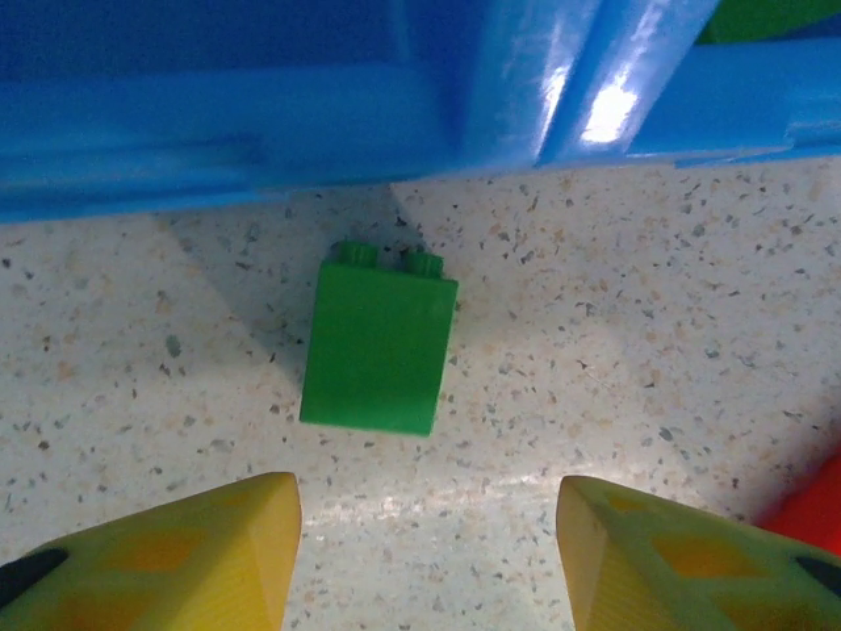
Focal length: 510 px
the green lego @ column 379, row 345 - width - 3 centimetres
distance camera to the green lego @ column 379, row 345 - 12 centimetres
